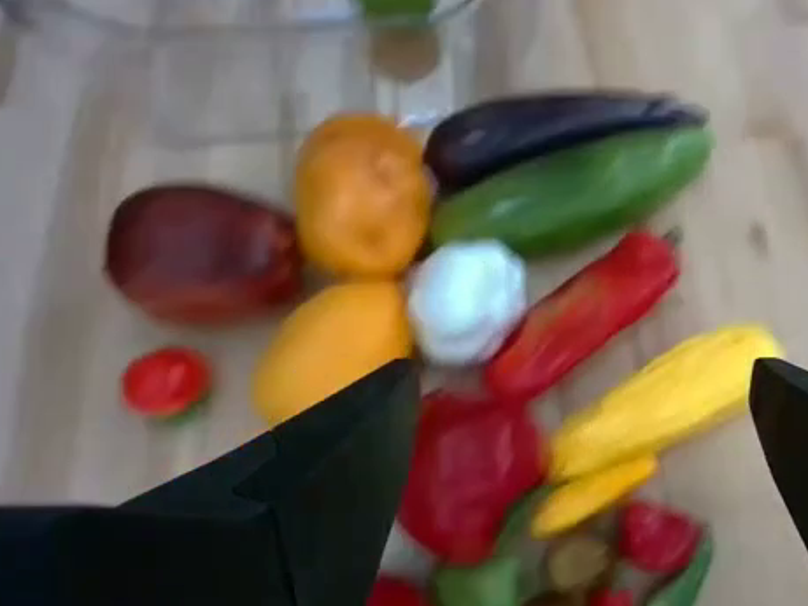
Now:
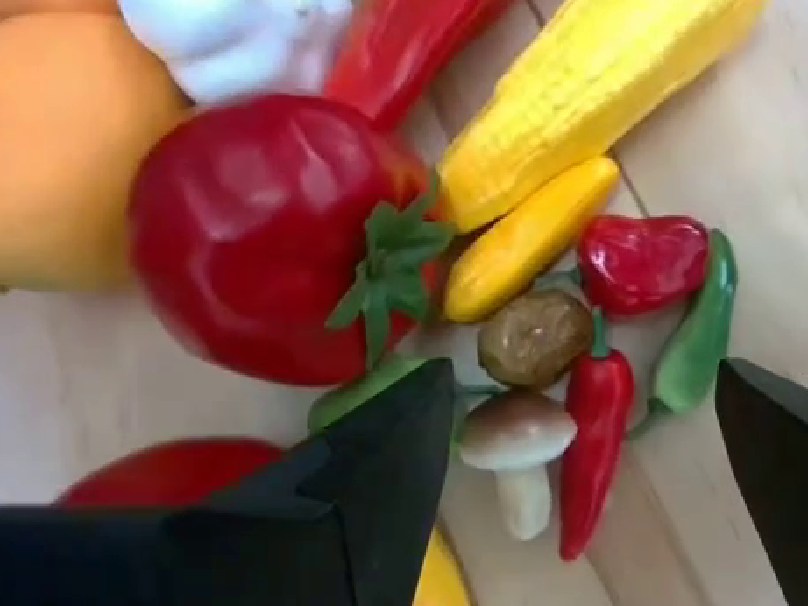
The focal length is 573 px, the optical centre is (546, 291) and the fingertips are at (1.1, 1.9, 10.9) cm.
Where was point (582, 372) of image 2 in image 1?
[601, 595]
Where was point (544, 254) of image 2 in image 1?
[599, 511]
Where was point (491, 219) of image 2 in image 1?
[573, 477]
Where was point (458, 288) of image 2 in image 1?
[542, 516]
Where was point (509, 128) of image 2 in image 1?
[605, 431]
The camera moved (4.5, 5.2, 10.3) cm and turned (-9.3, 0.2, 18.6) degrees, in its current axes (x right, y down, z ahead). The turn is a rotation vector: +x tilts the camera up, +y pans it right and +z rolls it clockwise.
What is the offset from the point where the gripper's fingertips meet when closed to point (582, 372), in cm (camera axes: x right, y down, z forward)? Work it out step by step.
Same point in image 1: (601, 595)
Lens distortion: small
With the camera's turn undone = (601, 595) rotated by (9.3, -0.2, -18.6) degrees = (669, 456)
Shift in x = 669 - 582 = 87 px
Pixels from centre = 669 - 546 = 123 px
Depth = (focal length * move right - pixels from centre * move ahead) / shift = (573 * 4.5 - 123 * 10.3) / 87 = (2578.5 - 1266.9) / 87 = 1311.6 / 87 = 15.1 cm
Right of the camera = (x - centre x) * depth / focal length = (582 - 546) * 15.1 / 573 = 0.9 cm
Down from the camera = (y - centre y) * depth / focal length = (372 - 291) * 15.1 / 573 = 2.1 cm
From the fingertips = (right, down, depth) - fingertips = (0.9, 2.1, 15.1) - (1.1, 1.9, 10.9) = (-0.2, 0.2, 4.2) cm
Between the fingers? no
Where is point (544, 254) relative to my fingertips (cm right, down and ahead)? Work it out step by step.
Same point in image 1: (599, 511)
Lens distortion: small
With the camera's turn undone = (599, 511) rotated by (9.3, -0.2, -18.6) degrees = (645, 385)
Shift in y = 385 - 254 = 131 px
Pixels from centre = 385 - 291 = 94 px
Depth = (focal length * move down - pixels from centre * move ahead) / shift = (573 * 5.2 - 94 * 10.3) / 131 = (2979.6 - 968.2) / 131 = 2011.4 / 131 = 15.4 cm
Right of the camera = (x - centre x) * depth / focal length = (544 - 546) * 15.4 / 573 = -0.1 cm
Down from the camera = (y - centre y) * depth / focal length = (254 - 291) * 15.4 / 573 = -1.0 cm
From the fingertips = (right, down, depth) - fingertips = (-0.1, -1.0, 15.4) - (1.1, 1.9, 10.9) = (-1.2, -2.9, 4.5) cm
Between the fingers? no
